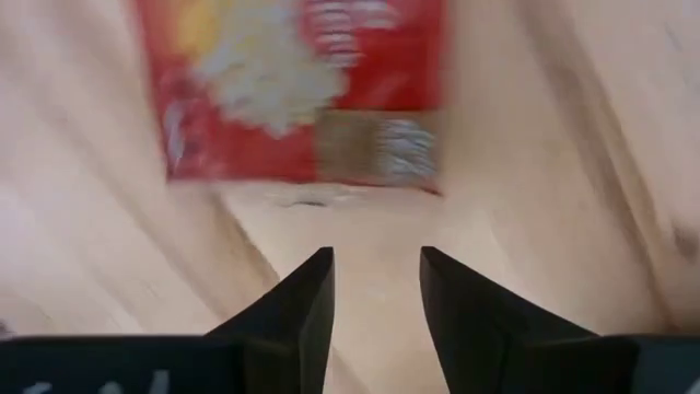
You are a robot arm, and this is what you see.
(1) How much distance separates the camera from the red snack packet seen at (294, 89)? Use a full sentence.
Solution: The camera is separated from the red snack packet seen at (294, 89) by 11.6 centimeters.
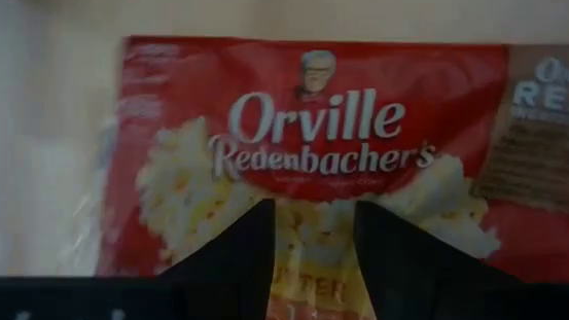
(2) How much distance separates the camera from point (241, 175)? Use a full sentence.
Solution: The camera is separated from point (241, 175) by 11.2 centimeters.
